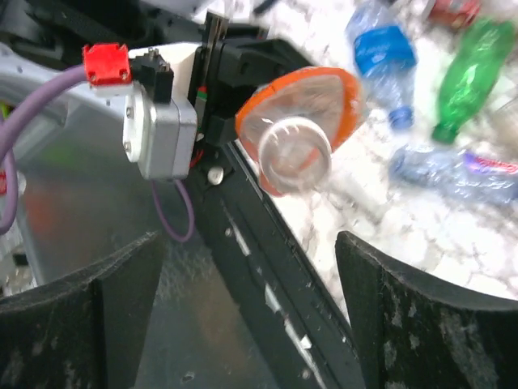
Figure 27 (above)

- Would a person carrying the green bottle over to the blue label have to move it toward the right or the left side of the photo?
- left
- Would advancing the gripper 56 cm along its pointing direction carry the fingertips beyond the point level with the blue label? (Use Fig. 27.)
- yep
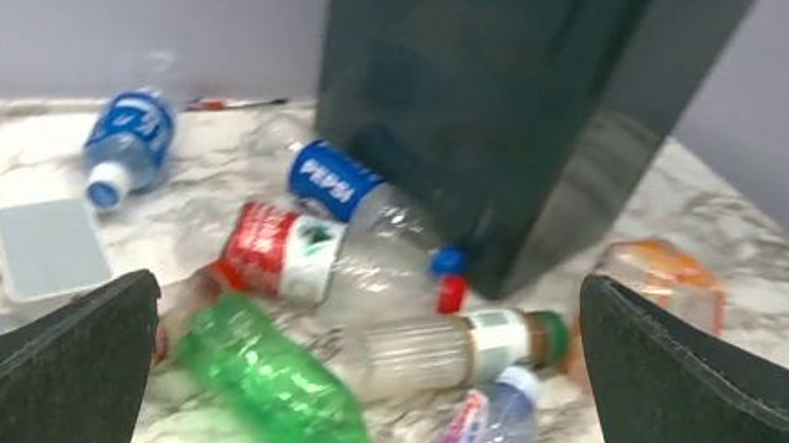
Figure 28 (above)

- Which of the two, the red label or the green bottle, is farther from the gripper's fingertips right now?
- the red label
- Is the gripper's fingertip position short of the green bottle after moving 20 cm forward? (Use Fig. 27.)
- yep
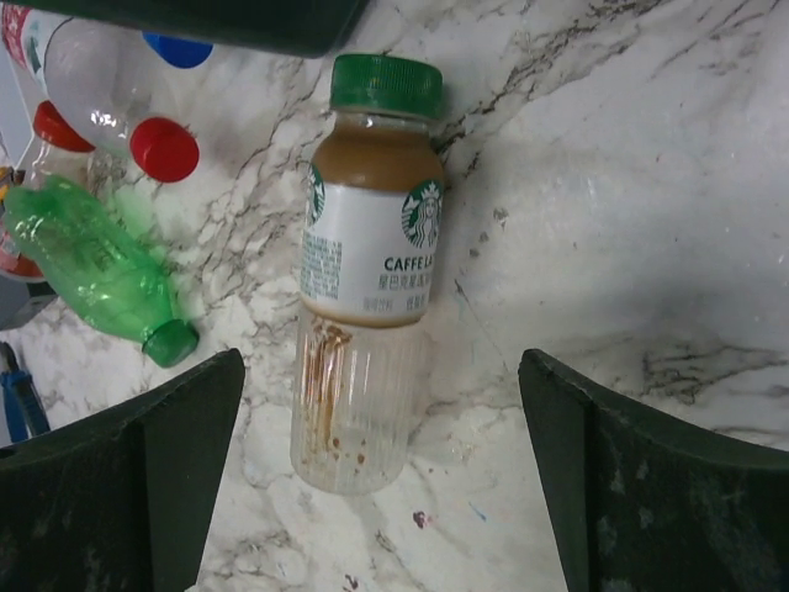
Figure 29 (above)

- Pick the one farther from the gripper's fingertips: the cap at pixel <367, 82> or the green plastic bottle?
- the green plastic bottle
